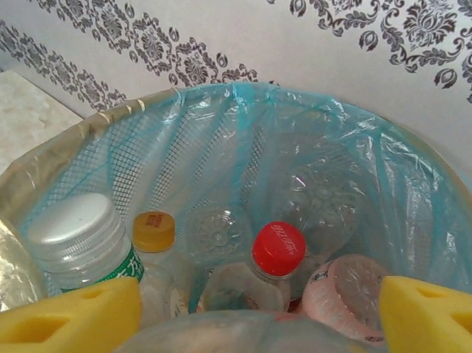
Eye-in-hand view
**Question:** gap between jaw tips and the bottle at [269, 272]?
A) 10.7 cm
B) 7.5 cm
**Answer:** A) 10.7 cm

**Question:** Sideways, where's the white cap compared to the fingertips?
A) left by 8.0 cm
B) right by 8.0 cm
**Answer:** A) left by 8.0 cm

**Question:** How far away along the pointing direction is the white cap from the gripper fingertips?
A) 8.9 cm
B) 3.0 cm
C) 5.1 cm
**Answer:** C) 5.1 cm

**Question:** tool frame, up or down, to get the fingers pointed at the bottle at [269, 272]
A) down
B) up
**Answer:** A) down

